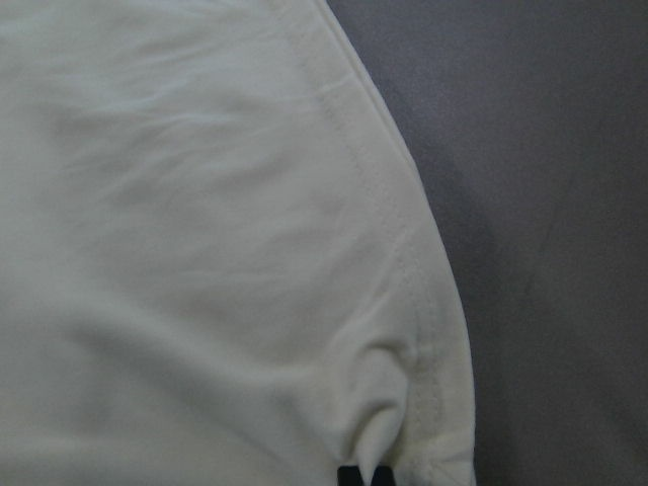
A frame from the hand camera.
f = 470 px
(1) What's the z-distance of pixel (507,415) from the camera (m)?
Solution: 0.155 m.
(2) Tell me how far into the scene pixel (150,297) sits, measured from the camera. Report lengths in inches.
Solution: Roughly 7.1 in from the viewpoint.
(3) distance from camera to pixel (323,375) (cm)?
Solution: Roughly 15.9 cm.
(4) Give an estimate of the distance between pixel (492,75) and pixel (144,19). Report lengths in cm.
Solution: Approximately 17.3 cm.
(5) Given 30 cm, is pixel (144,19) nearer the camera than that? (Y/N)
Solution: Y
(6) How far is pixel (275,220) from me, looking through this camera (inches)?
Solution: Approximately 7.4 in.
